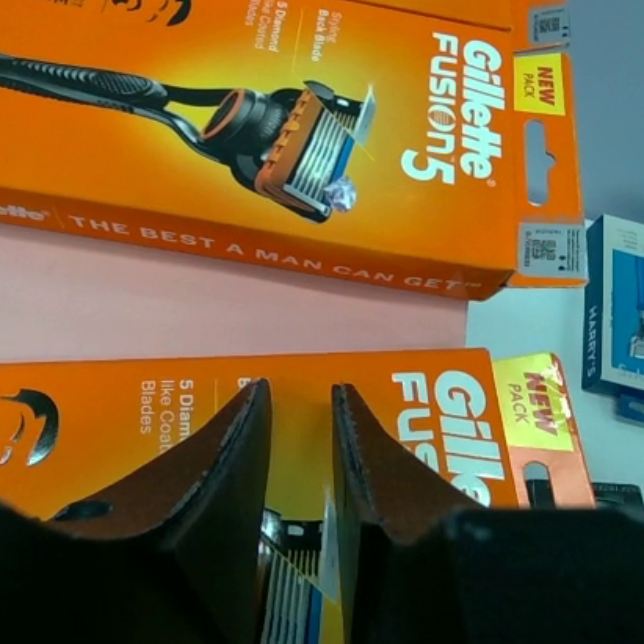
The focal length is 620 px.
Question: I need to line up with the lowest orange pack at (16, 426). How far sideways in centimetres? Roughly is fine. Reply in plain English.
Answer: It comes to 7 centimetres to the left.

Question: Estimate how far from the lens the lowest orange pack at (16, 426) is. [centimetres] Roughly is fine. Reply in plain English.
Answer: Roughly 14 centimetres.

